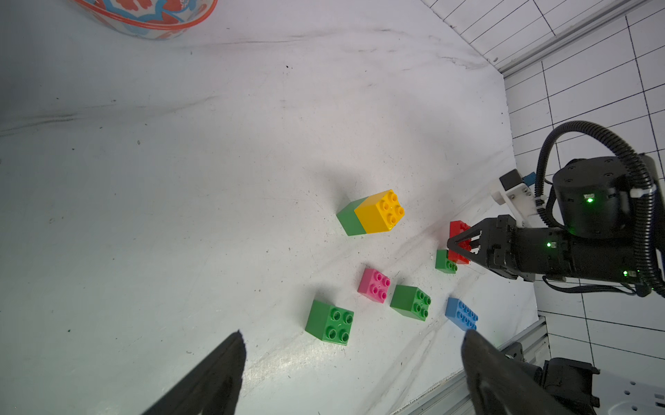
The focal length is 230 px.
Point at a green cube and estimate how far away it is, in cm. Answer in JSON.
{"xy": [329, 322], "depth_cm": 23.1}
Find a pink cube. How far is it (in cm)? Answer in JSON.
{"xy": [375, 283], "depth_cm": 29.6}
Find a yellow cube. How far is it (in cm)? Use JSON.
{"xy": [379, 212], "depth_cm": 24.0}
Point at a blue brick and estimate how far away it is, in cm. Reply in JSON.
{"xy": [460, 314], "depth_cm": 39.2}
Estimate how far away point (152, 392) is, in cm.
17.8
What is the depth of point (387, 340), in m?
0.320
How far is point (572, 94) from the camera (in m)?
0.639
